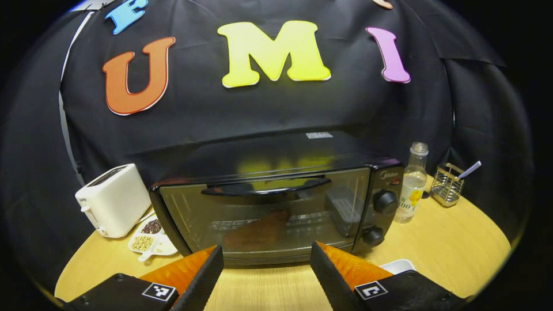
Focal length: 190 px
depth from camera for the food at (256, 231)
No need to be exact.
about 9 in
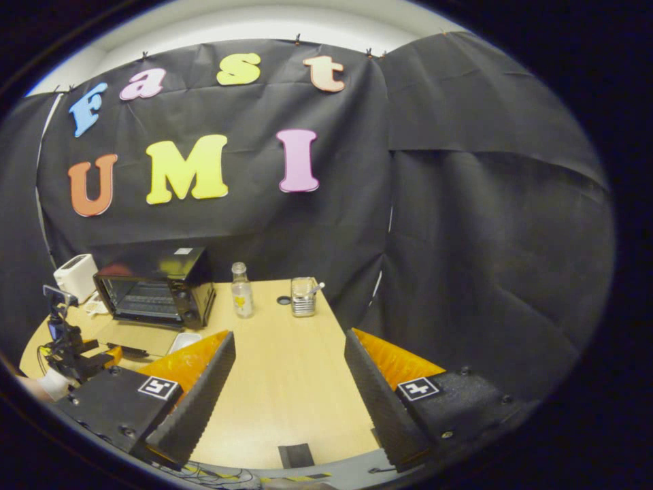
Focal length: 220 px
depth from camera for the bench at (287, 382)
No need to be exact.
about 16 in
